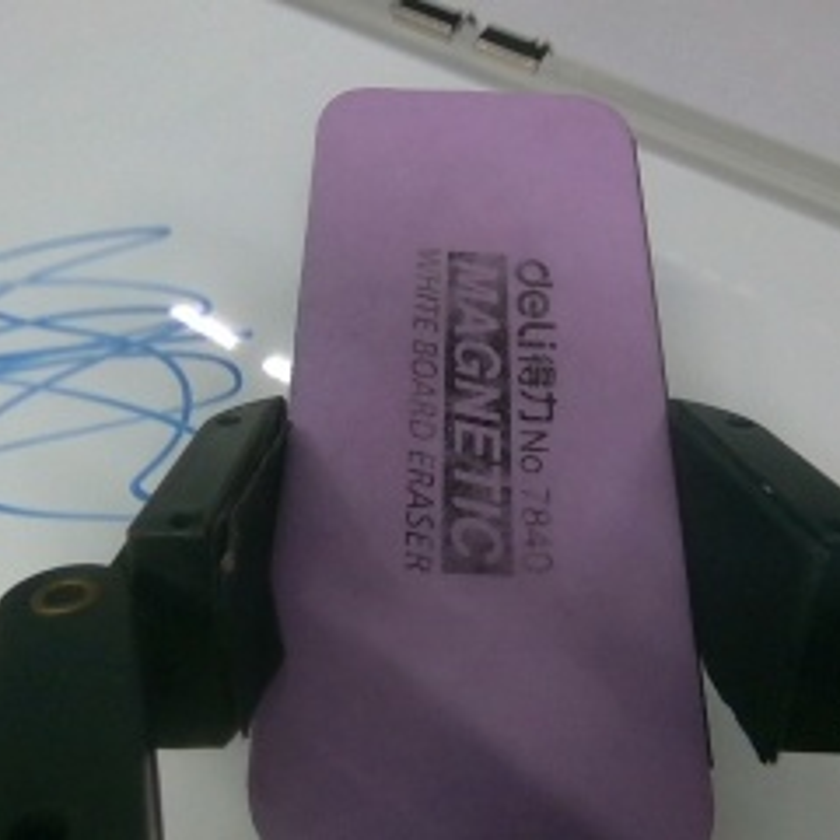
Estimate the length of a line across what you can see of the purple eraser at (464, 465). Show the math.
Real span: about 4.4 cm
Opposite edges: (288, 465), (670, 465)
Apparent span = 670 - 288 = 382 px
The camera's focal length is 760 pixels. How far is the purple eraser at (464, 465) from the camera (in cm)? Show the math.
Distance = focal length * real span / apparent span = 760 * 4.4 / 382 = 8.8 cm
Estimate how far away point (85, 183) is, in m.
0.18
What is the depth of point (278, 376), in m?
0.16
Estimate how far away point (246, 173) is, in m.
0.18
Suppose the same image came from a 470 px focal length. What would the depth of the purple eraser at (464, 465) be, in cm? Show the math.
Distance = focal length * real span / apparent span = 470 * 4.4 / 382 = 5.4 cm
